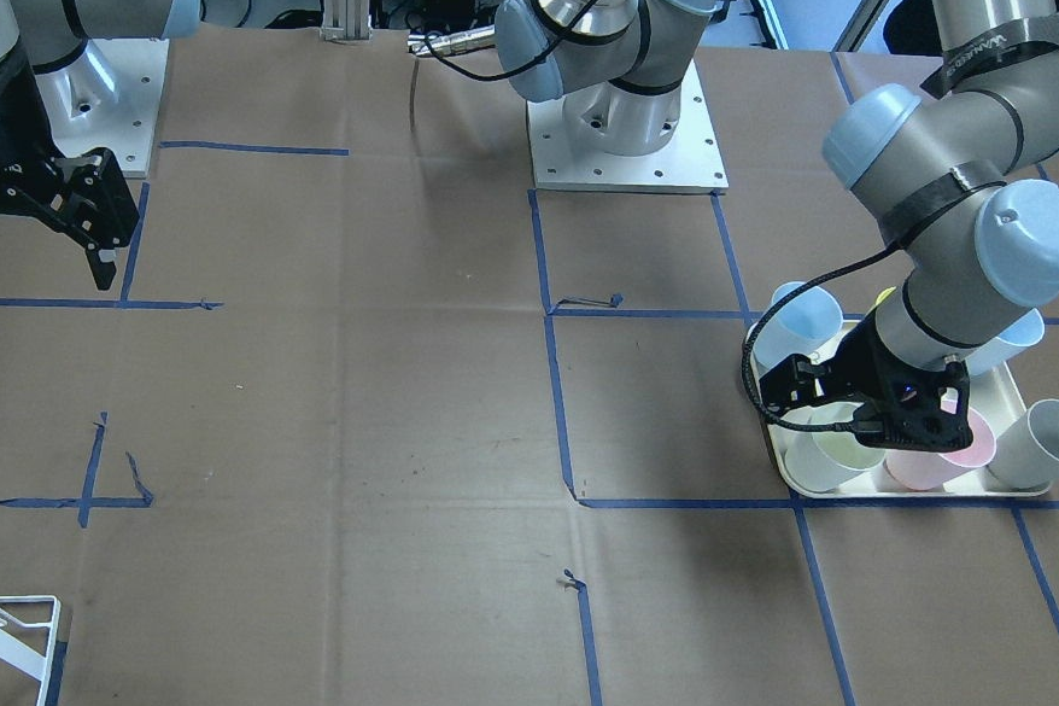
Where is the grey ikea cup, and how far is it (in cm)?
(1042, 447), 85.5 cm
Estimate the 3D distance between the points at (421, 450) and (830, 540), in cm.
43.0
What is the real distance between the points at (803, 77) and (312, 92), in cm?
70.7
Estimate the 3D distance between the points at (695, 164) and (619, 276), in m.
0.210
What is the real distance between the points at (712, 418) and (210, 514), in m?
0.548
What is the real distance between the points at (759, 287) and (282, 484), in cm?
61.0
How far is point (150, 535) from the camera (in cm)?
83.1
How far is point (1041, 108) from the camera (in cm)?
62.8
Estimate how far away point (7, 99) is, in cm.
46.8
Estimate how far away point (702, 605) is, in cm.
82.4
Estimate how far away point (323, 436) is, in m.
0.890
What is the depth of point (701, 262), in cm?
103.5
